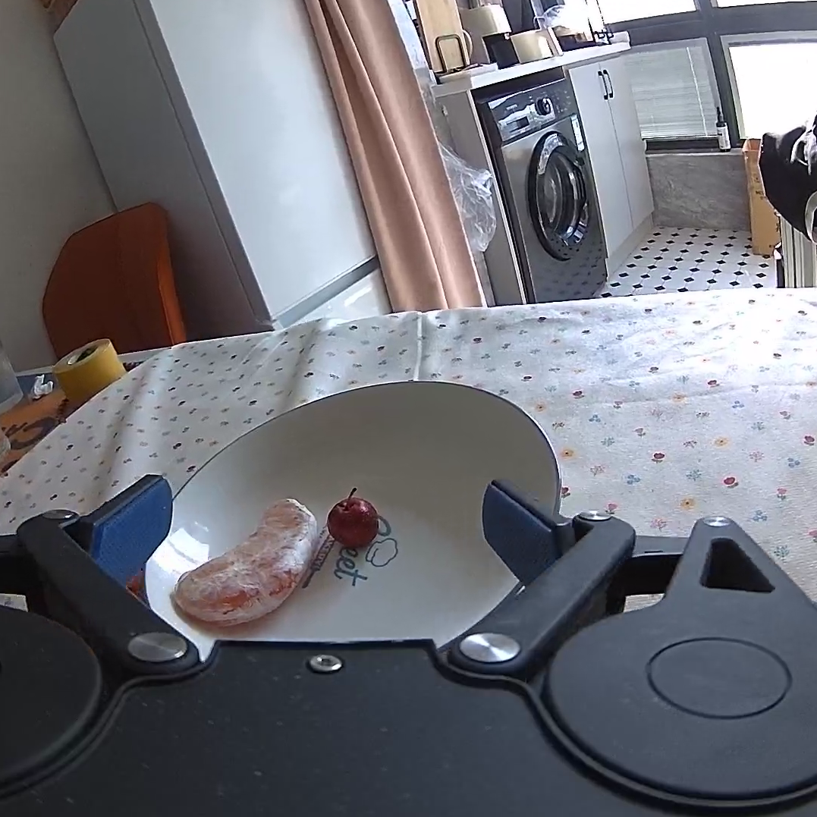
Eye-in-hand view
If the small red fruit at (x=352, y=523) and the peeled segment were both measured, the longer would be the peeled segment.
If the robot picked up the white plate at (x=419, y=448), it would carry it to the peeled segment by moving it to the left in the frame.
Sliding the white plate at (x=419, y=448) over to the peeled segment would move it in the image in this vertical direction: down.
Given the location of the white plate at (x=419, y=448), the move that brings the small red fruit at (x=352, y=523) there in camera terms is 0.040 meters right, 0.030 meters up and 0.044 meters forward.
